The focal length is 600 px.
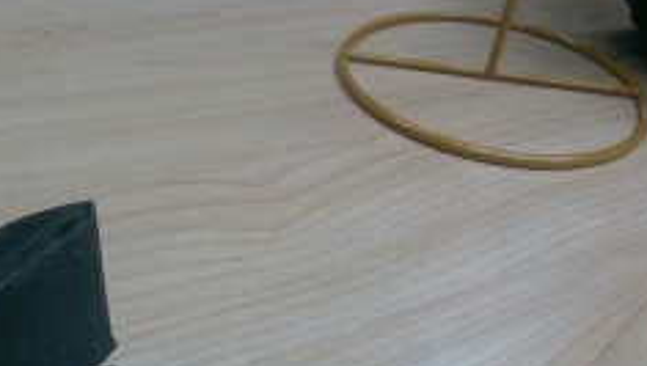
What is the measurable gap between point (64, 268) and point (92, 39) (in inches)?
10.56

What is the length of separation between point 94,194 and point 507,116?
185mm

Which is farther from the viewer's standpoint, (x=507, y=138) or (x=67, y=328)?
(x=507, y=138)

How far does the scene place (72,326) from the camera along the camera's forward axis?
3.06 inches

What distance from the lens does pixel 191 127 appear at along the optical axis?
0.254 metres

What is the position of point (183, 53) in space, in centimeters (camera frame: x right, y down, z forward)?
(-7.1, -6.6, 31.0)

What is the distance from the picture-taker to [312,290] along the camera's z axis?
18.6cm

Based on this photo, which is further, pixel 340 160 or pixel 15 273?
pixel 340 160

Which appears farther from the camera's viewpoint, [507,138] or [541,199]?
[507,138]

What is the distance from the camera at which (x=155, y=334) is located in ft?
0.554

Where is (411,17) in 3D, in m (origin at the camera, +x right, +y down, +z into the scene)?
(0.054, -0.100, 0.364)

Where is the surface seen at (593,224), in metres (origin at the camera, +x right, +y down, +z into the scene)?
(0.102, 0.016, 0.222)

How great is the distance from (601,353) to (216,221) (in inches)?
5.14

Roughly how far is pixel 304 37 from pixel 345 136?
10.3cm

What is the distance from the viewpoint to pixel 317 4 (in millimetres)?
380

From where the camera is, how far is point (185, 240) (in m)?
0.200

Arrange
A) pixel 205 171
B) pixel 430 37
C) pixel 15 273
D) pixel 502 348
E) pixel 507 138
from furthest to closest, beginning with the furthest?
pixel 430 37 > pixel 507 138 > pixel 205 171 > pixel 502 348 > pixel 15 273

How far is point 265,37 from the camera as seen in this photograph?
33.4 centimetres

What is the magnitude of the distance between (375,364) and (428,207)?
75 millimetres

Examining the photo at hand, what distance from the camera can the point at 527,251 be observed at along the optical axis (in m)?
0.207

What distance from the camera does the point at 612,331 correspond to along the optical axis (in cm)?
18.0

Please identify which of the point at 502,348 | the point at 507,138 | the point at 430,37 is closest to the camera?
the point at 502,348

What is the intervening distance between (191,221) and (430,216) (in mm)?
86
